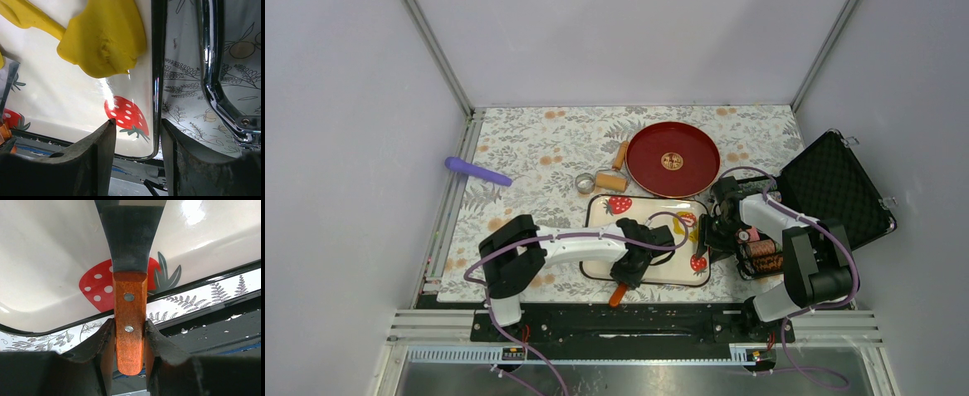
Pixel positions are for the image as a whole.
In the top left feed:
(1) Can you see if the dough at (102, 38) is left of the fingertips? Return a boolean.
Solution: True
